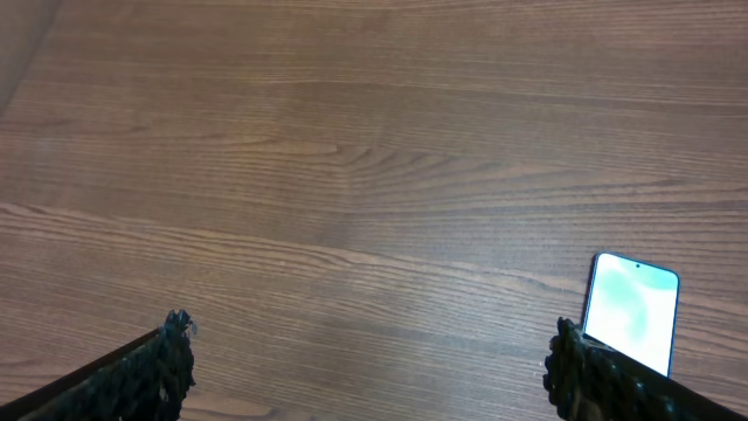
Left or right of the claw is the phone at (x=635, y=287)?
right

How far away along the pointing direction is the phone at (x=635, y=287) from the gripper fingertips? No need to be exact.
22 cm

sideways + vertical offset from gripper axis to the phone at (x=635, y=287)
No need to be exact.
25 cm to the right, 15 cm down

